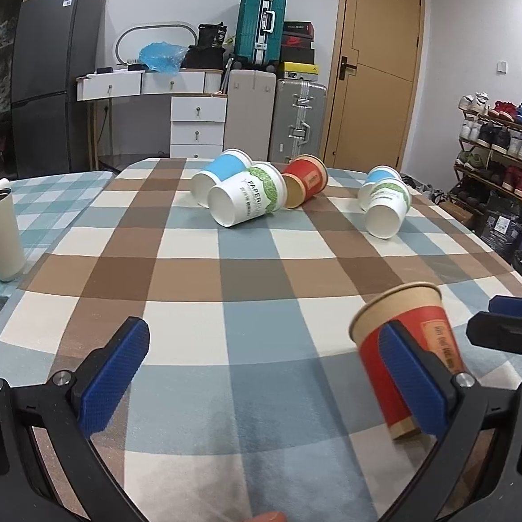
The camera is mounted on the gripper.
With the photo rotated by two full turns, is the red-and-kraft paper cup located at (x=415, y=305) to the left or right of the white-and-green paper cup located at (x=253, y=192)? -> right
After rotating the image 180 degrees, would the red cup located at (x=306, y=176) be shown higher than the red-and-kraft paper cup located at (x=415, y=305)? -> no
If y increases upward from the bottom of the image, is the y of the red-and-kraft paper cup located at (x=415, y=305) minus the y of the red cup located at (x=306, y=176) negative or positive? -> negative
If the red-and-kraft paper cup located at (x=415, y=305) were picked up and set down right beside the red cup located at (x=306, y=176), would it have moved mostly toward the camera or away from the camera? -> away from the camera
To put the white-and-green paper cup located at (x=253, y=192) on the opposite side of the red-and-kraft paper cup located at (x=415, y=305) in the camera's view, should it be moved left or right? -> right
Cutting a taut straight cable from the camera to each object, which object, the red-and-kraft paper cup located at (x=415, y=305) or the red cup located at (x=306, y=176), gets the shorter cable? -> the red-and-kraft paper cup
